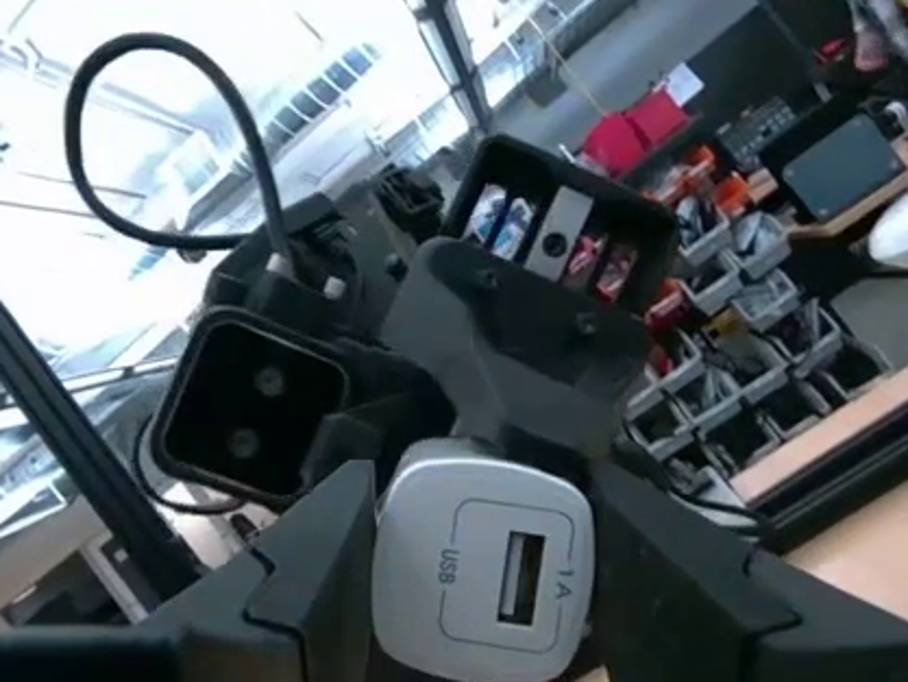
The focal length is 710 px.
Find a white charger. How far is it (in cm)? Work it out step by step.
Position in the image: (484, 565)
Edge pixels: (459, 681), (503, 461)
Apparent size = √((503 − 459)² + (681 − 461)²) = 224 px
Actual size ≈ 3.0 cm
Distance from the camera = focal length × actual size / apparent size = 710 × 3.0 / 224 = 9.5 cm
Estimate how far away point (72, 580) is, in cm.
427.4
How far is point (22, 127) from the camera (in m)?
3.077
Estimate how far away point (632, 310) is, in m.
0.178
